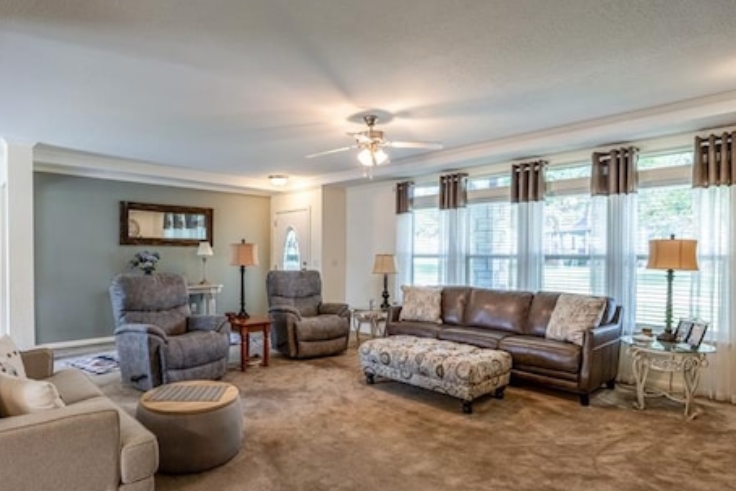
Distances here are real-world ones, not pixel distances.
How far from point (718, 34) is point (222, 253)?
6.34 meters

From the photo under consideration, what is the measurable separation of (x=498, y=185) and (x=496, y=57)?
2.97m

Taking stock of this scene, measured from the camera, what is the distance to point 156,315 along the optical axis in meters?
4.56

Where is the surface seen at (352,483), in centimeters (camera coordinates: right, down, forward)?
(-9, 132, 249)

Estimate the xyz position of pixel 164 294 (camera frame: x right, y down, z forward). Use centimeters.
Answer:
(-219, 52, 469)

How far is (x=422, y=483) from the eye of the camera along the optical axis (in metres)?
2.55

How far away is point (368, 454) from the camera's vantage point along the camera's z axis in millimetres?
2880

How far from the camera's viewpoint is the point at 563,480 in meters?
2.70

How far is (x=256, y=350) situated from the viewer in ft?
18.8

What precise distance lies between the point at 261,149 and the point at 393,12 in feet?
10.4

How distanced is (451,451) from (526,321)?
2.25 meters

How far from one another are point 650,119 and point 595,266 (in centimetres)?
150

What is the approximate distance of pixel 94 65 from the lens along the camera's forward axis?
2.82m

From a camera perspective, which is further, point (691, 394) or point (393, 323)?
point (393, 323)

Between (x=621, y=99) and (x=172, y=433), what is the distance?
4105 millimetres

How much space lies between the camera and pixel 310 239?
7.39 metres

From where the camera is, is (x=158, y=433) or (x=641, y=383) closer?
(x=158, y=433)

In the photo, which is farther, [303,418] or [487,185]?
[487,185]

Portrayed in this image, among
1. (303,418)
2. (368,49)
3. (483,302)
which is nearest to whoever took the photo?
(368,49)

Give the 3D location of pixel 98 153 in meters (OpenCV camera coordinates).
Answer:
(-3.27, -1.12, 5.26)

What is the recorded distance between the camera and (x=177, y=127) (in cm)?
427

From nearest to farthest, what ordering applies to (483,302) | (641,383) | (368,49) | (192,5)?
(192,5) < (368,49) < (641,383) < (483,302)

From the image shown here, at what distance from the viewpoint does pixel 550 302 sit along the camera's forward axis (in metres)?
4.83
